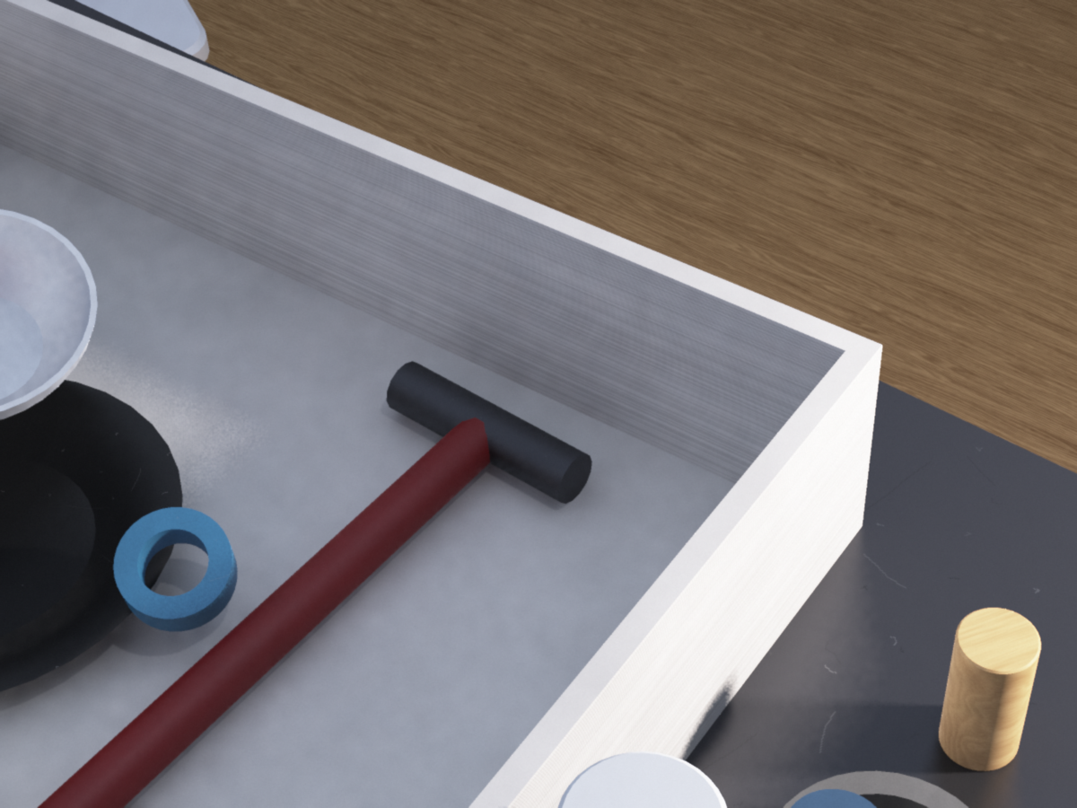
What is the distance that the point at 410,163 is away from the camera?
95.9 cm

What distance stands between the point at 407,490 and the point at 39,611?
18.1 cm

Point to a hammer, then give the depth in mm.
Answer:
[331, 575], 899 mm

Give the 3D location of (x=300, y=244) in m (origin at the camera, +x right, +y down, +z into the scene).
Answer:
(-0.128, -0.086, 1.054)

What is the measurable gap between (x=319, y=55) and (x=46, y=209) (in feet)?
5.692

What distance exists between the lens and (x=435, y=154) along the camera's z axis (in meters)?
2.648

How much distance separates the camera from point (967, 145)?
8.572ft

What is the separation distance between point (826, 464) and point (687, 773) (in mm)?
221

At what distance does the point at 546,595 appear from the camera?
3.003ft

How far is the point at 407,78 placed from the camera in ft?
9.099

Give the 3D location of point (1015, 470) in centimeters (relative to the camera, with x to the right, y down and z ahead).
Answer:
(23.4, 3.3, 96.2)

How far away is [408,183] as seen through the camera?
96.4 cm

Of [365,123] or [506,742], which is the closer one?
[506,742]

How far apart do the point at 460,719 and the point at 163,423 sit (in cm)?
24.6

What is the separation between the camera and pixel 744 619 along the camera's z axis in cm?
84.4

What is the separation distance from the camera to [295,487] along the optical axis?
97.0 cm

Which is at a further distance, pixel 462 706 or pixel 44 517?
pixel 44 517

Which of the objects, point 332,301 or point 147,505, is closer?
point 147,505
